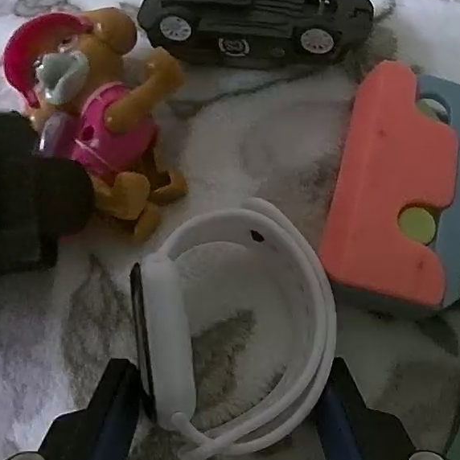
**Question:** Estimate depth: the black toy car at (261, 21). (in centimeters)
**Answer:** 14.0 cm

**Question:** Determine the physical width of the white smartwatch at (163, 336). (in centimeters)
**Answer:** 4.6 cm

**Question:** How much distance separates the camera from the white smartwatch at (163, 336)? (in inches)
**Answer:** 4.3 in

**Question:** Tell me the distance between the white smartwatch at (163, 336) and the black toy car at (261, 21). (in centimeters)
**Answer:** 9.7 cm

